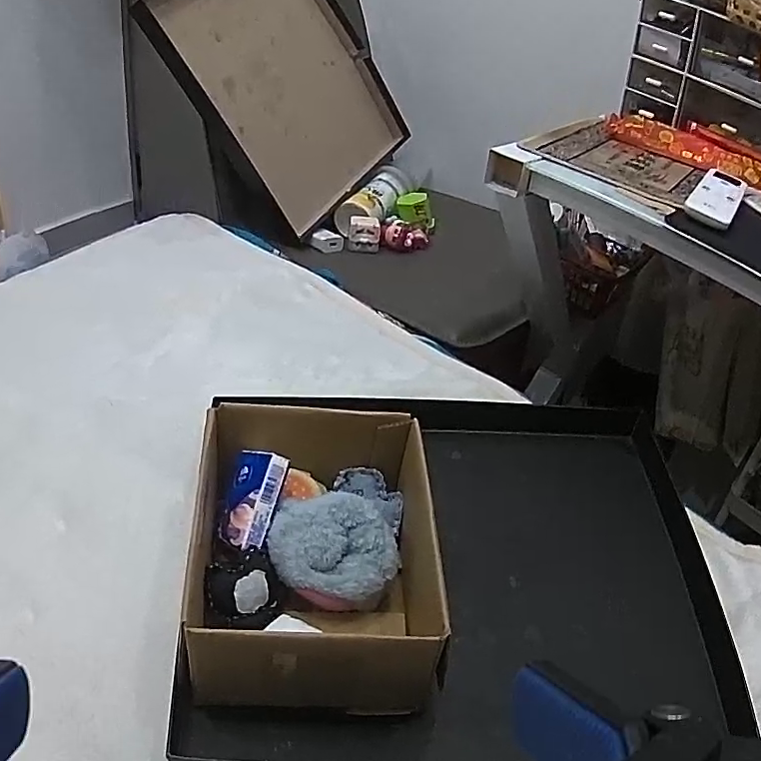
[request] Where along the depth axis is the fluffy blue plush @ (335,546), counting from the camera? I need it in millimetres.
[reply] 463 millimetres, roughly.
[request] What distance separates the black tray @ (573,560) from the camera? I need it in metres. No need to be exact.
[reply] I'd say 0.53 metres.
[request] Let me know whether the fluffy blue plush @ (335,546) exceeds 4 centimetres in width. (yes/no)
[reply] yes
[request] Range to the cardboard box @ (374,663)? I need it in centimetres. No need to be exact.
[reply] Roughly 39 centimetres from the viewpoint.
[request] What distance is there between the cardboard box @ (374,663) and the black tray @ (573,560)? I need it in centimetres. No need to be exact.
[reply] ~23 centimetres
